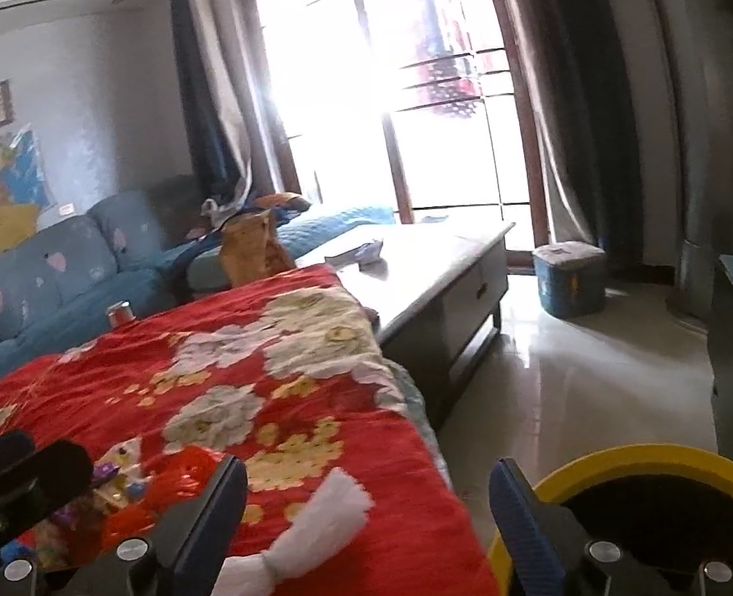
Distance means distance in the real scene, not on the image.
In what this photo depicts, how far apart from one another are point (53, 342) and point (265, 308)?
1627 mm

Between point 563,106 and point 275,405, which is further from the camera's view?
point 563,106

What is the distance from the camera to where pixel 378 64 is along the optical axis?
2190 mm

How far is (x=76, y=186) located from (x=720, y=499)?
343.7cm

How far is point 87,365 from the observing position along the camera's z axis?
2.003ft

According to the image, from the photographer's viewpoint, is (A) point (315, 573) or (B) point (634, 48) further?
(B) point (634, 48)

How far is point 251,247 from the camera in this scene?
3.572 ft

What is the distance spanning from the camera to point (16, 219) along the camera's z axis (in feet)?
6.741

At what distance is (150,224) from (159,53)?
1564mm

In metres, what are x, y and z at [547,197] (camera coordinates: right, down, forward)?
(0.820, -0.481, 1.801)

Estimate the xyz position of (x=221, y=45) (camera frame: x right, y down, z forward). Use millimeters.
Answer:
(-968, -1753, 2418)

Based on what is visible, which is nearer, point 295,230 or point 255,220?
point 255,220

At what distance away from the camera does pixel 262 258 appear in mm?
1099

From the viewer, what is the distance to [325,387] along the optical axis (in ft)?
1.230

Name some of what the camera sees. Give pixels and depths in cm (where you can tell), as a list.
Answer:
- grey coffee table (441,275): 109.9 cm
- red flowered cloth (372,595): 17.7 cm
- white foam net (287,553)
- crumpled red plastic bag (163,490): 23.3 cm
- blue sofa (44,269): 203.6 cm
- blue stool (569,279): 153.0 cm

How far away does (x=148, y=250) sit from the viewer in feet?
8.613

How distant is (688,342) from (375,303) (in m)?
1.179

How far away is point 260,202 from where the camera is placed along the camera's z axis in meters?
2.595
